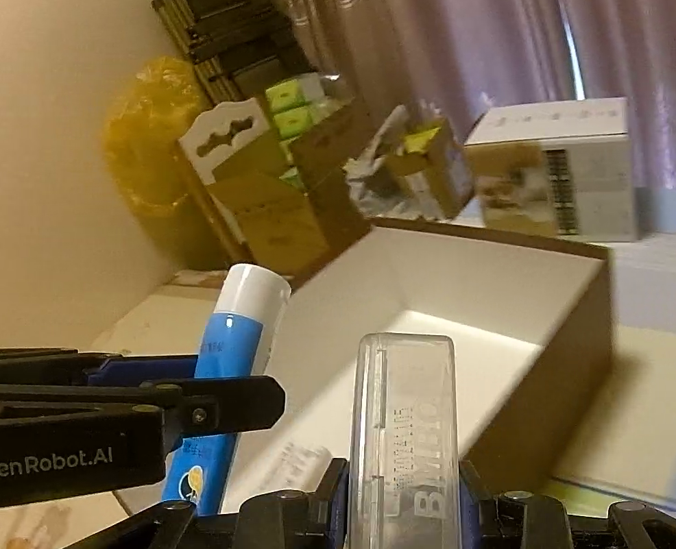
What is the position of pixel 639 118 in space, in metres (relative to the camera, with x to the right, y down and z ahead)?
(0.841, -0.484, 1.247)

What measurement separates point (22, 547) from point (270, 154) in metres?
1.22

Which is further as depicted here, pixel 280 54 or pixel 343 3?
pixel 280 54

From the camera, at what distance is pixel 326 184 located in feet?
4.04

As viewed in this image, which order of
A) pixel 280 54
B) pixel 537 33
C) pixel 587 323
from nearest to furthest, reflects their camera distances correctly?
pixel 587 323 → pixel 537 33 → pixel 280 54

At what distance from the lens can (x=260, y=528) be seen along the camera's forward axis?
0.08 meters

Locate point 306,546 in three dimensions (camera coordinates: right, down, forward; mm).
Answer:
(-7, 51, 88)

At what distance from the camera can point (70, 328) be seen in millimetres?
1481

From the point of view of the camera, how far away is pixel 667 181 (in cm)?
128.0

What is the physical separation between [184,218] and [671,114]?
4.864ft

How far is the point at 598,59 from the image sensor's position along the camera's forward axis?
1.23 m

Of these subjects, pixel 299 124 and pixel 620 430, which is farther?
pixel 299 124

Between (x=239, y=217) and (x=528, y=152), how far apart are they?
93.2 centimetres

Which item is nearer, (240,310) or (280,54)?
(240,310)

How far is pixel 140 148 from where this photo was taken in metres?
1.39

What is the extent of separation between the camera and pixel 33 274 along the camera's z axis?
1.38 m

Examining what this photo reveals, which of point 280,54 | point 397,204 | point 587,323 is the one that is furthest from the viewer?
point 280,54

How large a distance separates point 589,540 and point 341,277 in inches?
16.48

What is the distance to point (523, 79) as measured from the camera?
1437 mm

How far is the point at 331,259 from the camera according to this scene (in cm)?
48.0

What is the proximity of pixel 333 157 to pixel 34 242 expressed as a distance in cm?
93.7

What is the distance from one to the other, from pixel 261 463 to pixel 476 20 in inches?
56.75

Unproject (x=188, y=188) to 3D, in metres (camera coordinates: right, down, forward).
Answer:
(-0.453, -0.267, 1.493)
